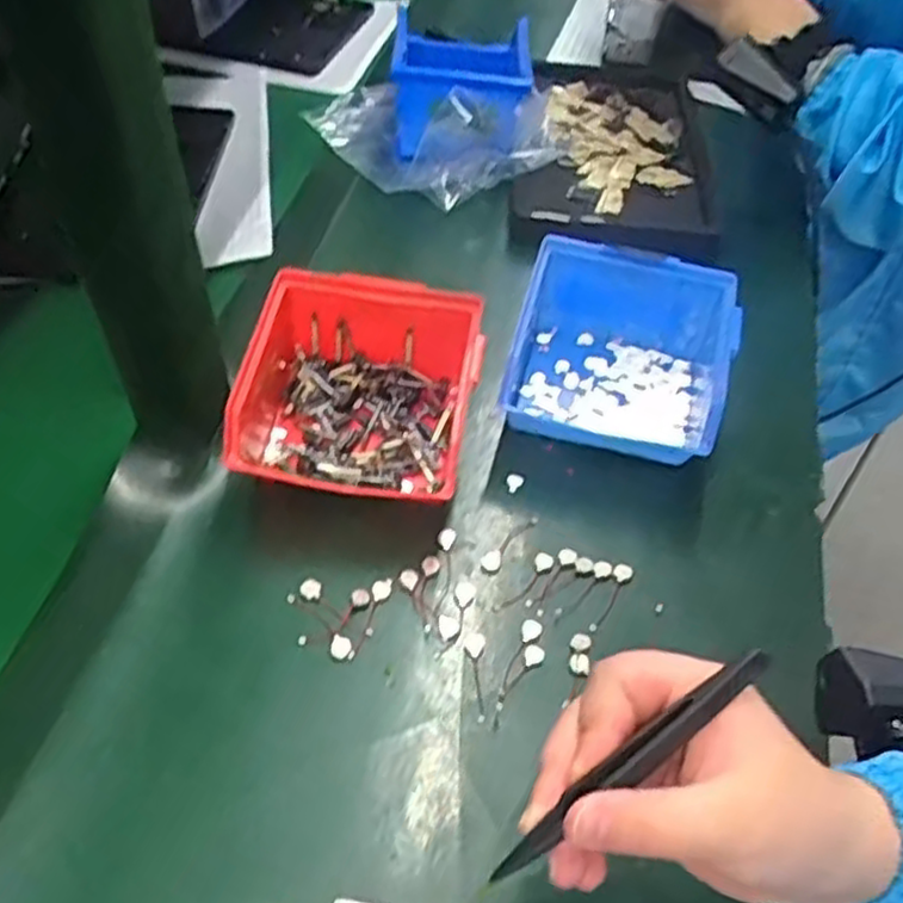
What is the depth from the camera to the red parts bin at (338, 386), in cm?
48.2
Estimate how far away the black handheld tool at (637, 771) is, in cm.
27.7
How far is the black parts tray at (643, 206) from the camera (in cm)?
70.0
